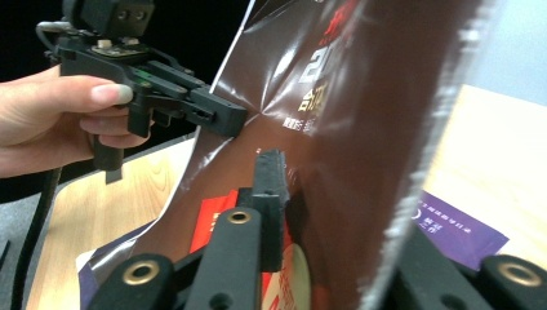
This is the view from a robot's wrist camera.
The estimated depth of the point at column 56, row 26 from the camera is 19.8 centimeters.
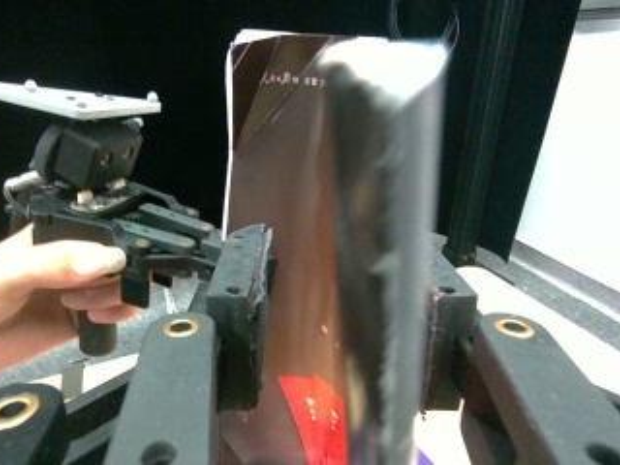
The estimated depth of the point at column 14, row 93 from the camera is 20.0 centimeters.
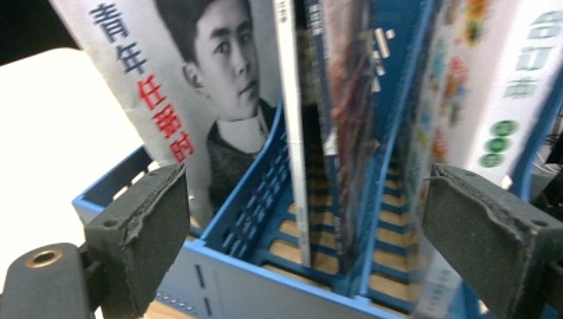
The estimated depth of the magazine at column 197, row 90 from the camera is 20.9 centimeters.
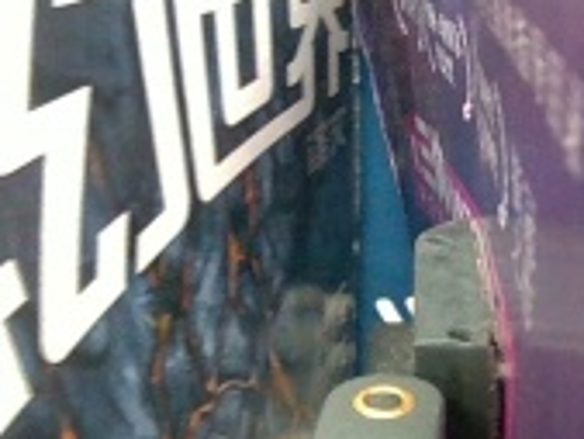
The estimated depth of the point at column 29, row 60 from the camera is 8.4 centimeters.
